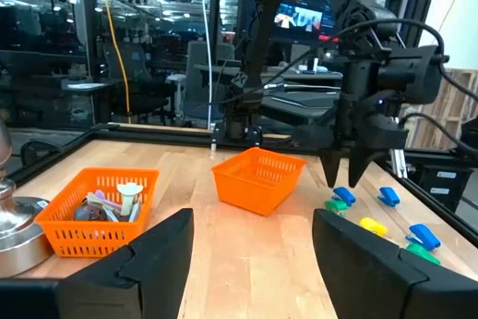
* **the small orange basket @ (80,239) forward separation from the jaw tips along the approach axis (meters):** 0.188
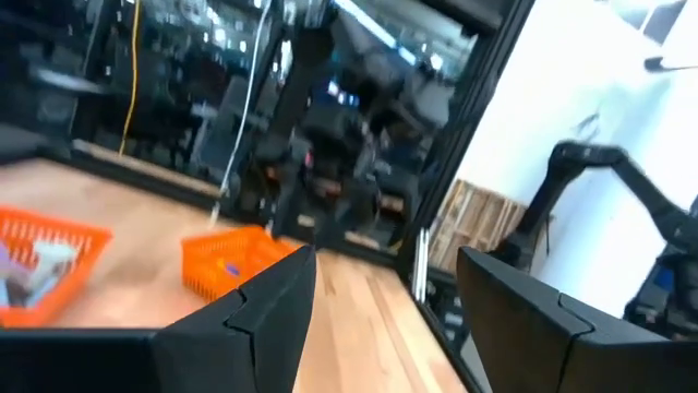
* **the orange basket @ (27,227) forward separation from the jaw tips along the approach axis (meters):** 0.230
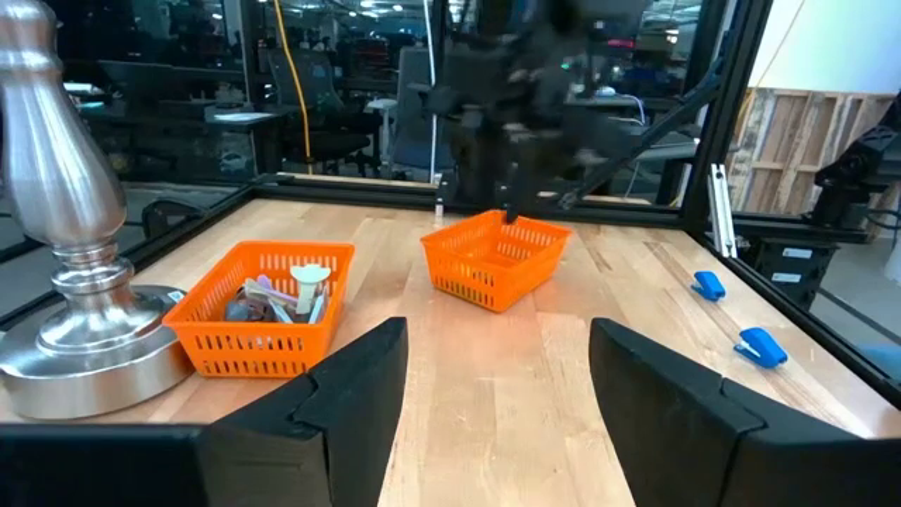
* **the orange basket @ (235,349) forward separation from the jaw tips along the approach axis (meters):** 0.191
